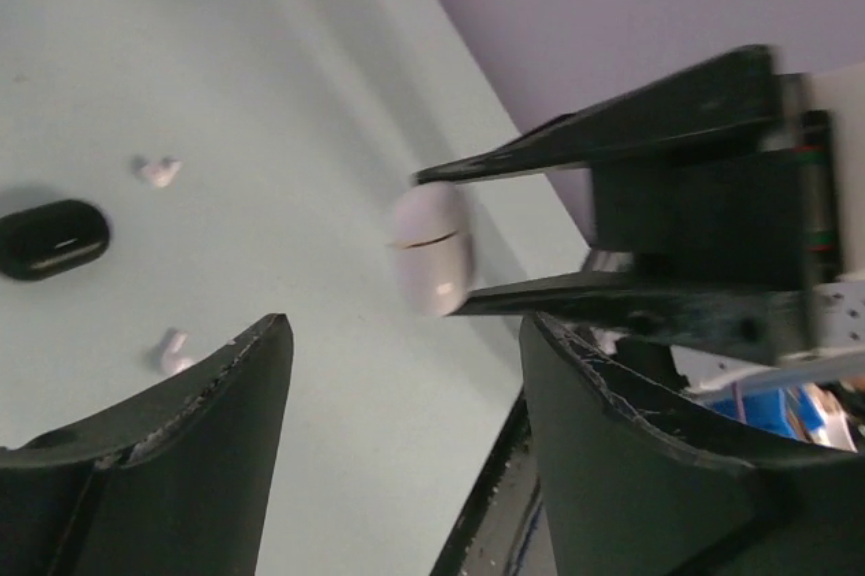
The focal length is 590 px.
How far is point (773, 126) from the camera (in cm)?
16.9
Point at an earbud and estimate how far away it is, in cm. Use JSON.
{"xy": [429, 216], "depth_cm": 19.3}
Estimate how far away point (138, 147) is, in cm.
40.8
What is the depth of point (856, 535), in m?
0.040
